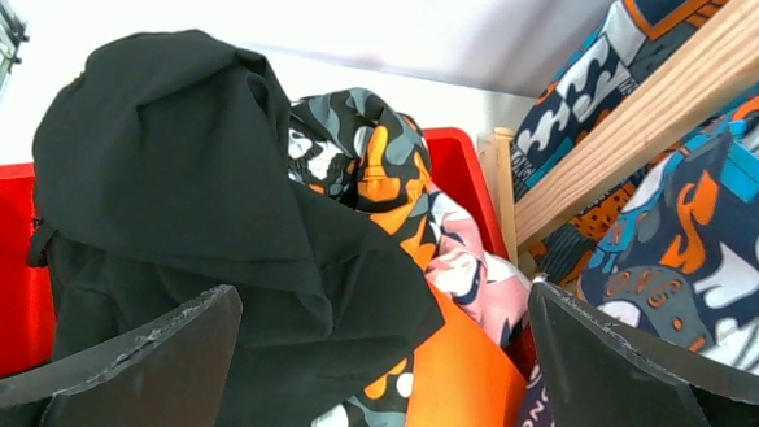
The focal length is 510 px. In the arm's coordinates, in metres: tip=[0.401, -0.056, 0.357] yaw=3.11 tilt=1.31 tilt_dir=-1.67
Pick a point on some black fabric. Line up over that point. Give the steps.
Black fabric: pixel (166, 192)
Where the gripper would land: (309, 380)
Gap right in the picture: about -0.083 m
Gap up in the picture: about 0.079 m
Picture right, in the arm's axes = (cos(yaw), sin(yaw)) = (cos(3.11), sin(3.11)) = (-1.000, 0.032)
Picture up, in the arm's axes = (-sin(yaw), cos(yaw)) = (-0.032, -1.000)
Move = gap right * picture right + gap up * picture up = -0.083 * (-1.000, 0.032) + 0.079 * (-0.032, -1.000) = (0.080, -0.082) m
New position = tip + move = (0.401, -0.056) + (0.080, -0.082) = (0.481, -0.138) m
Length of the move = sqrt(0.080^2 + (-0.082)^2) = 0.115 m
Lined up already (within 0.02 m)? 0.115 >= 0.02, so no
